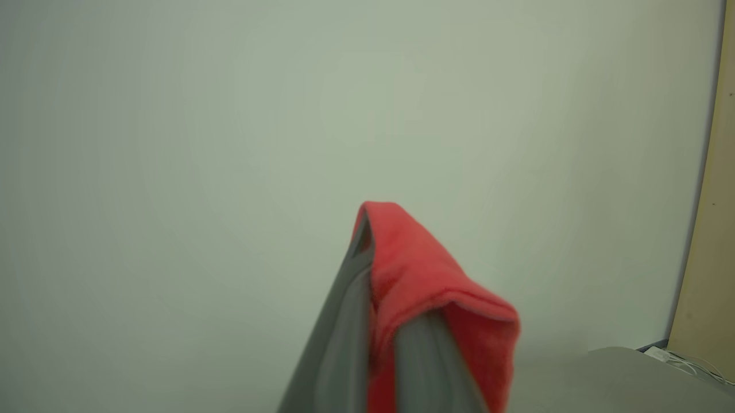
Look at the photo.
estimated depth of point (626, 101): 766 millimeters
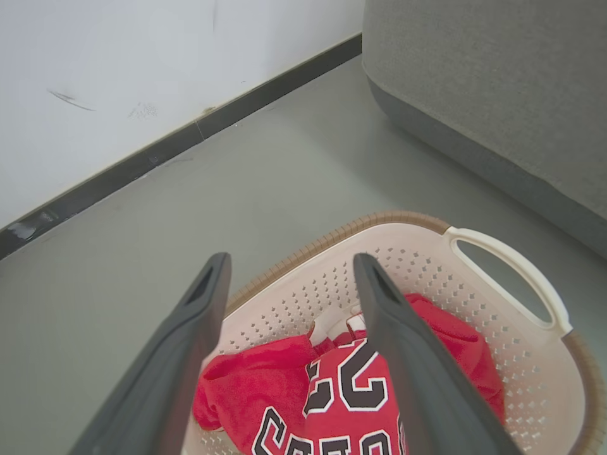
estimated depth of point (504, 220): 471 millimeters
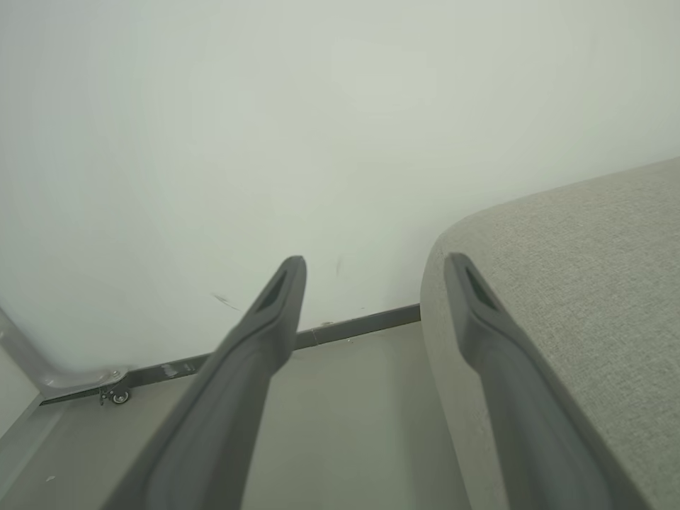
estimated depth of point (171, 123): 631 millimeters
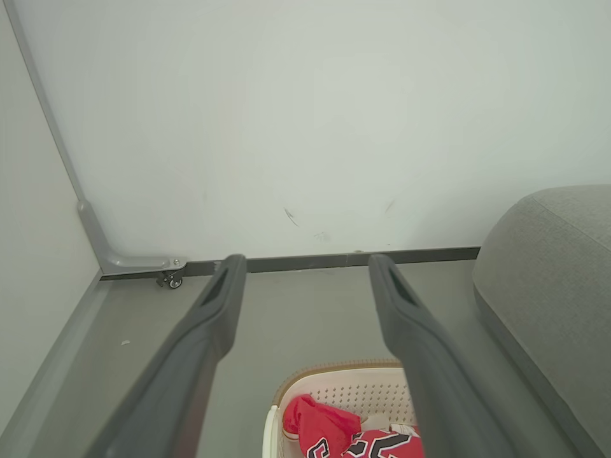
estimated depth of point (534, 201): 568 millimeters
